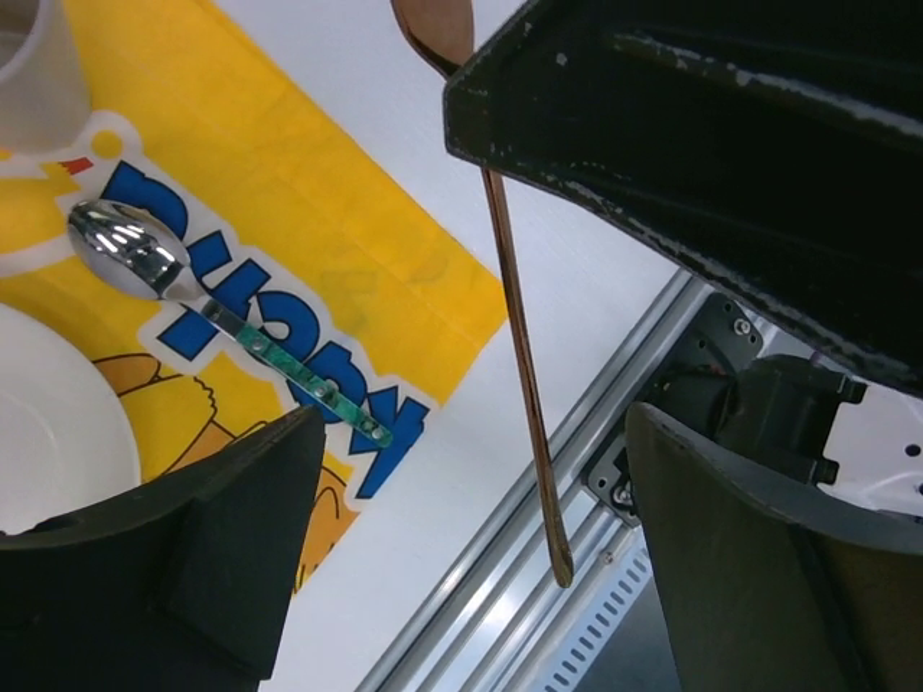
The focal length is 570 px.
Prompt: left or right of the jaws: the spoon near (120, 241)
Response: Left.

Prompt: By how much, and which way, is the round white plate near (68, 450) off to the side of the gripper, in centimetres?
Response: Left: 21.3 cm.

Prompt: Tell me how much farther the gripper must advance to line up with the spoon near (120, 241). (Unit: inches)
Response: 5.4 in.

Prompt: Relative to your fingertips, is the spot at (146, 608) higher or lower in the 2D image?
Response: Lower.

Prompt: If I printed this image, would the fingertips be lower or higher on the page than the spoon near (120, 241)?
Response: Lower.

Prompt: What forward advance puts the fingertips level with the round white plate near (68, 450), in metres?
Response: 0.064 m.

